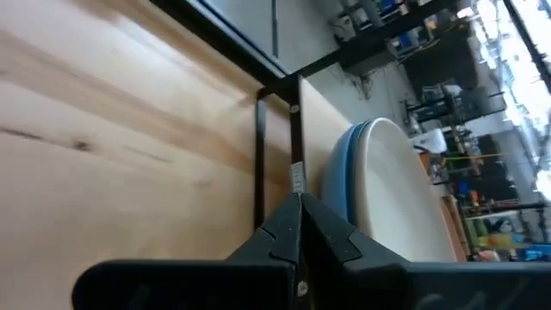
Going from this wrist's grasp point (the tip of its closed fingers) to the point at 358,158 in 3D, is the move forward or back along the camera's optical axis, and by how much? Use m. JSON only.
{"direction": "forward", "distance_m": 0.074}

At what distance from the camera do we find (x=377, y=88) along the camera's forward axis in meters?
4.66

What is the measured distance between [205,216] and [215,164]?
0.126 ft

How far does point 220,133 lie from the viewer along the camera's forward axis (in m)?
0.21

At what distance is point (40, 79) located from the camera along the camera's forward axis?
5.00 inches

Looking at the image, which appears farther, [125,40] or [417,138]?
[417,138]

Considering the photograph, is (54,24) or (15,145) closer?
(15,145)

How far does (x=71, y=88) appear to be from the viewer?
13.7 centimetres

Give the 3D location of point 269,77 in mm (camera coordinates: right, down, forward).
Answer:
(-7, -76, 263)

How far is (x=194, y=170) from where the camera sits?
0.18 metres

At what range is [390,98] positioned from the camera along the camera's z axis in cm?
520.6

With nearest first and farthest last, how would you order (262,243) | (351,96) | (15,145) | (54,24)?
(262,243) < (15,145) < (54,24) < (351,96)

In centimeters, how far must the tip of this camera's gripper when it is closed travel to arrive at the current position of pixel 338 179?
7.0

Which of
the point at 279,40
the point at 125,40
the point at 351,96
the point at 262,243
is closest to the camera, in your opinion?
the point at 262,243

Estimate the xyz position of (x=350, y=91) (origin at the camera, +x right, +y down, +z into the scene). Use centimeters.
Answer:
(92.6, -82.6, 350.8)

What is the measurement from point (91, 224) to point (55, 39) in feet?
0.30

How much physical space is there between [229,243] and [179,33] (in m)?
0.16

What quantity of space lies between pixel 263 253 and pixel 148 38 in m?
0.18

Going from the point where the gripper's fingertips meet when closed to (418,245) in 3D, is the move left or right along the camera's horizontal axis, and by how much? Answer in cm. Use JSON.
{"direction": "right", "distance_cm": 11.6}

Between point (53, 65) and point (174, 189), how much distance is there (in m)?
0.09

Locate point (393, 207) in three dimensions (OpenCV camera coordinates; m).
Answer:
(0.104, 0.044, 0.248)

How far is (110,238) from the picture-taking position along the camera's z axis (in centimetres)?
13.3

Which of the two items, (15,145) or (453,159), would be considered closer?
(15,145)

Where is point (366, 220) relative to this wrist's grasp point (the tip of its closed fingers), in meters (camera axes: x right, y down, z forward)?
(0.040, 0.016, 0.046)

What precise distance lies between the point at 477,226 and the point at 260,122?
6.175 feet

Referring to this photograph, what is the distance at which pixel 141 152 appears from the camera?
0.16m

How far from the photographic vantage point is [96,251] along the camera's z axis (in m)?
0.13
